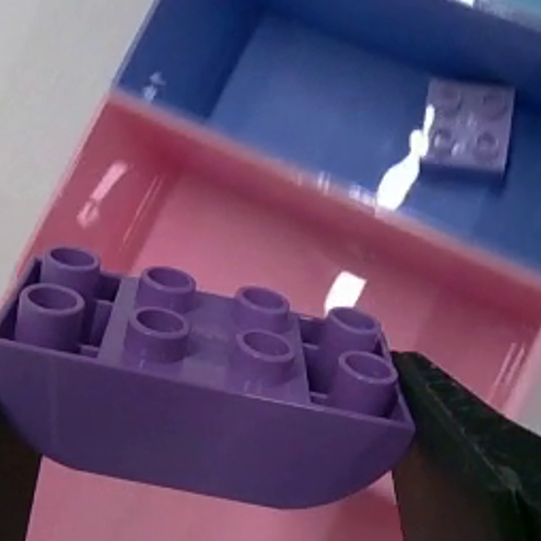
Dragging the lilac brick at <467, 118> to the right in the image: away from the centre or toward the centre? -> Away from the centre
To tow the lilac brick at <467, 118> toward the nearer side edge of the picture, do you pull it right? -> Yes
